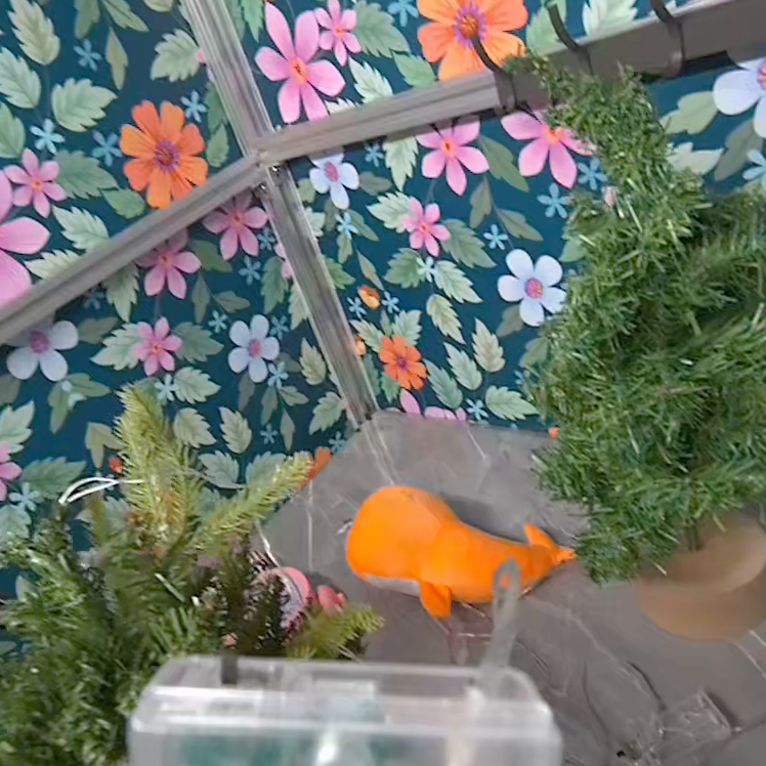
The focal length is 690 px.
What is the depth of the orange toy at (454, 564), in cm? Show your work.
Physical span ≈ 9.0 cm
Edge pixels: (438, 617), (467, 525)
Apparent span = √((467 - 438)² + (617 - 525)²) = 96 px
Depth = focal length × physical span / apparent span = 690 × 9.0 / 96 = 64.7 cm
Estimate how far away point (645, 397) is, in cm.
42.5
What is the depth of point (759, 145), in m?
0.555
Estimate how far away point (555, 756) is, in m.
0.074
